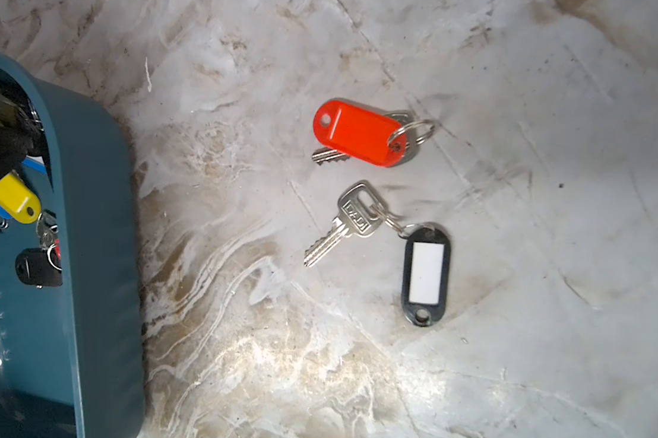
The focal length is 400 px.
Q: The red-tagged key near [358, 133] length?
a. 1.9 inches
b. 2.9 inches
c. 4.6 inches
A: a. 1.9 inches
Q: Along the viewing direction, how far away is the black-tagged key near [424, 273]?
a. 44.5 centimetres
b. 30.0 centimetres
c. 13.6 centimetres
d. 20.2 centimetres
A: d. 20.2 centimetres
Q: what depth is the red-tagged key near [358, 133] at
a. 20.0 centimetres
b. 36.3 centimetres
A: a. 20.0 centimetres
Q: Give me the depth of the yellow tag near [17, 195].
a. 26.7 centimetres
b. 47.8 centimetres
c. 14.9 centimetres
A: a. 26.7 centimetres
